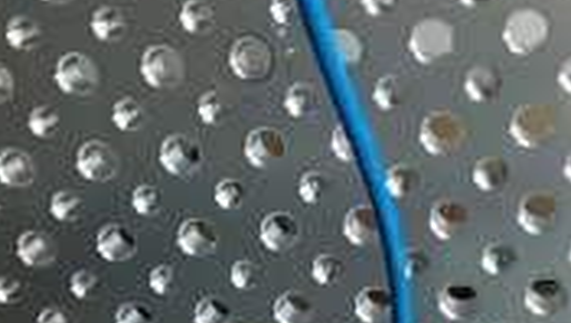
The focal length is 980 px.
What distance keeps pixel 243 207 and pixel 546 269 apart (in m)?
0.072

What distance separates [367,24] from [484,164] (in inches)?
1.58

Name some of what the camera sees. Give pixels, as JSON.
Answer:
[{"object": "blue cable", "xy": [402, 311]}]

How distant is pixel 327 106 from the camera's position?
22.0 cm

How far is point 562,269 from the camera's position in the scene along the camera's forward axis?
8.54 inches

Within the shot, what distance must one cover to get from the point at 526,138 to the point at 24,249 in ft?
0.405

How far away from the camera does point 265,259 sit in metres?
0.233

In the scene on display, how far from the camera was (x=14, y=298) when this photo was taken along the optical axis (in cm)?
25.2

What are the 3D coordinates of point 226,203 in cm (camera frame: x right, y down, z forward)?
(-1.4, 1.0, 23.2)

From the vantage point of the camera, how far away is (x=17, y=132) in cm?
23.9

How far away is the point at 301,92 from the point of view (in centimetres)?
22.2

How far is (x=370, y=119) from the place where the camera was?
0.218 metres

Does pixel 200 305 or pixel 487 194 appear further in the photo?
pixel 200 305

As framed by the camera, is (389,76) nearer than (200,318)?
Yes

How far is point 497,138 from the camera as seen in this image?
213 millimetres

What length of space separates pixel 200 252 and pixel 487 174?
2.79 inches

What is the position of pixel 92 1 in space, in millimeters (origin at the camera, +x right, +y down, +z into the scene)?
(-41, -34, 226)

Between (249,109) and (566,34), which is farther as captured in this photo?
(249,109)
